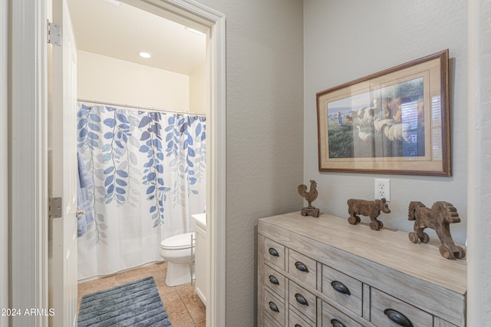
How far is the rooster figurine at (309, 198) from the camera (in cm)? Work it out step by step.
Opposite edges: (310, 180), (315, 217)
Actual span ≈ 24.6 cm
Span in pixels = √((315 − 310)² + (217 − 180)²) = 37 px
Focal length ≈ 220 px
Depth = focal length × actual span / span in pixels = 220 × 24.6 / 37 = 146.3 cm
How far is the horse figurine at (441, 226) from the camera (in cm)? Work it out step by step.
Opposite edges: (444, 201), (444, 257)
Actual span ≈ 22.1 cm
Span in pixels = 257 − 201 = 56 px
Depth = focal length × actual span / span in pixels = 220 × 22.1 / 56 = 86.8 cm
